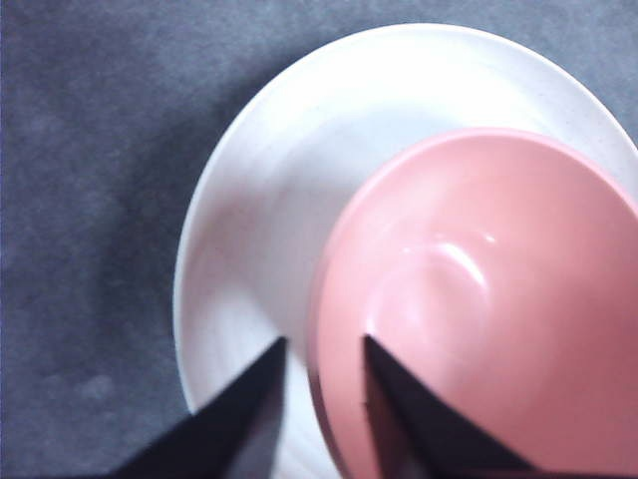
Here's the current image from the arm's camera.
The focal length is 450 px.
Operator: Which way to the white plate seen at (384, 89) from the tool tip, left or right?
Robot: Confirmed: right.
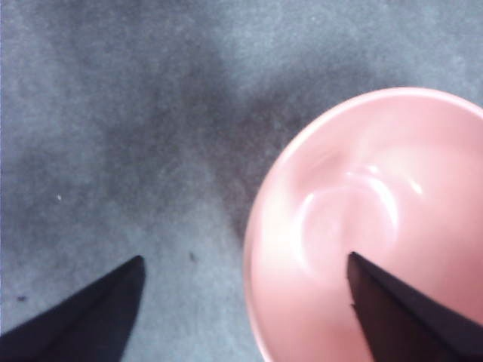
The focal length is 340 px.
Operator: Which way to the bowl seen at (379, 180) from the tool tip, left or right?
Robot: Confirmed: right.
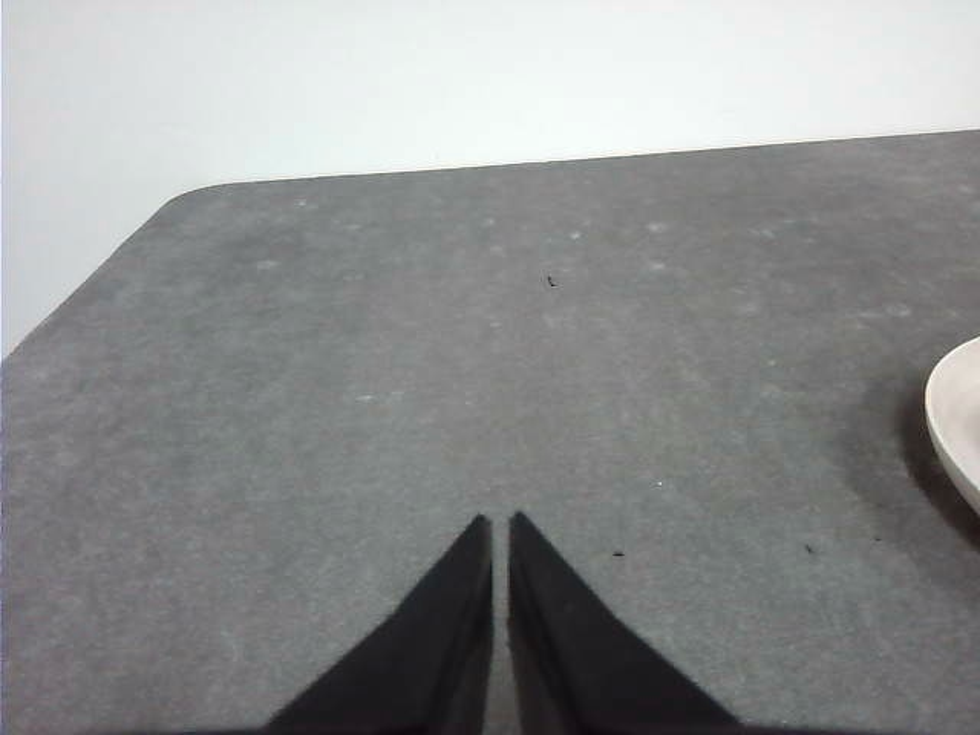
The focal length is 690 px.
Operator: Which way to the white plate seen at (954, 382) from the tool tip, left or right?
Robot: Confirmed: right.
